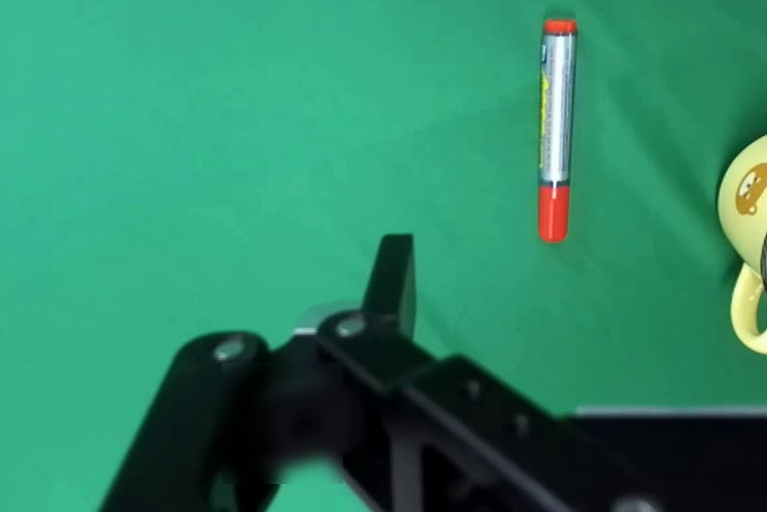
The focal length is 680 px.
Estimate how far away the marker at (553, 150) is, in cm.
39.7
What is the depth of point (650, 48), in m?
0.379
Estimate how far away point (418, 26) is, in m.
0.375
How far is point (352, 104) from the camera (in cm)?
38.8
